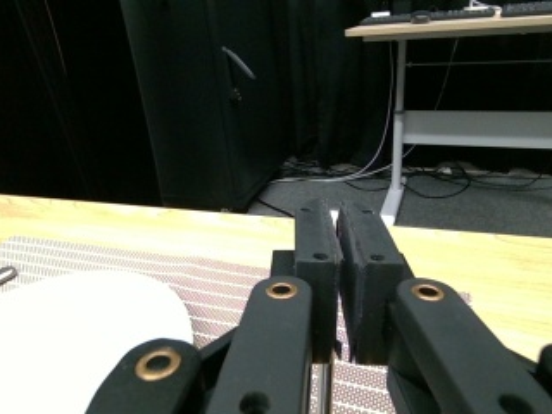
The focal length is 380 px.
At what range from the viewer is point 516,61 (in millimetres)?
1414

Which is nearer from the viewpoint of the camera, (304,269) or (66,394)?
(304,269)

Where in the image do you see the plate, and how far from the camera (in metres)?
(47, 337), 0.263 metres

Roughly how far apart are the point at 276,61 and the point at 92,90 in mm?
853

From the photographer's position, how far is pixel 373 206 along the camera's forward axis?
158.1cm

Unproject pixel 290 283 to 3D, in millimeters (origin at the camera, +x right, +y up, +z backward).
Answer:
(3, -15, -72)

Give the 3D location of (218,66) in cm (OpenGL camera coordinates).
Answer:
(-20.0, 49.5, -133.3)

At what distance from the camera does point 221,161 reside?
1.494m

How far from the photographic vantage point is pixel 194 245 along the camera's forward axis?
0.352 m

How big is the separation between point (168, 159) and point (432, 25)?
38.96 inches

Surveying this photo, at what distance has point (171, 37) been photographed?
133.1cm

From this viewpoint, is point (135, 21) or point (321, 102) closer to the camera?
point (135, 21)

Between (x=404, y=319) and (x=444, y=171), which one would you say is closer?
(x=404, y=319)

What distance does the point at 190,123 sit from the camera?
57.27 inches

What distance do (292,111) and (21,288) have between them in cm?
177.1

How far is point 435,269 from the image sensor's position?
276 millimetres

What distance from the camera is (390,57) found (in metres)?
1.615

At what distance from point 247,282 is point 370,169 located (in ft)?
5.450
